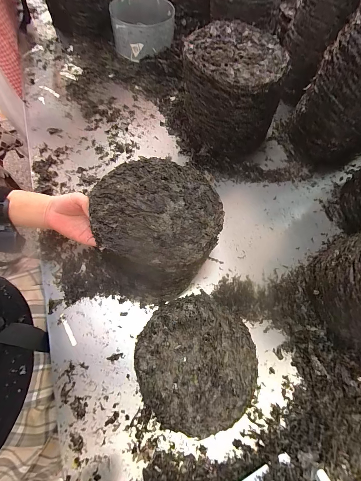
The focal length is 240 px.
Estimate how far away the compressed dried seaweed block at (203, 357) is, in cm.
39.8
